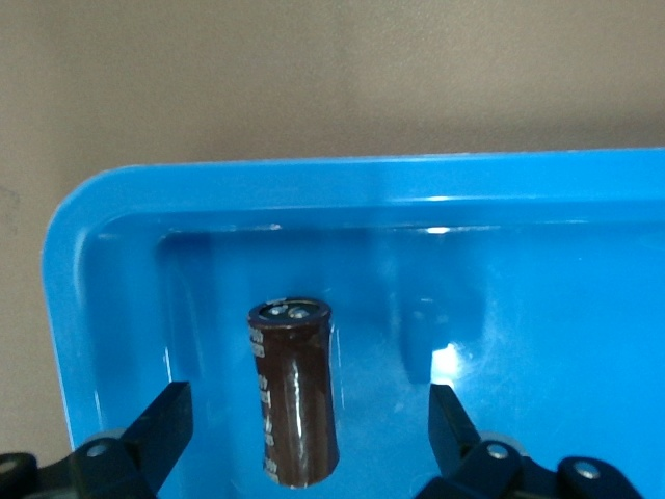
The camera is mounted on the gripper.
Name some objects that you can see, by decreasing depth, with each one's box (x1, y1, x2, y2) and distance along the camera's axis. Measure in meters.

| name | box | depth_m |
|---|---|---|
| blue plastic tray | [44, 150, 665, 499] | 0.150 |
| brown cylindrical capacitor | [247, 298, 339, 488] | 0.132 |

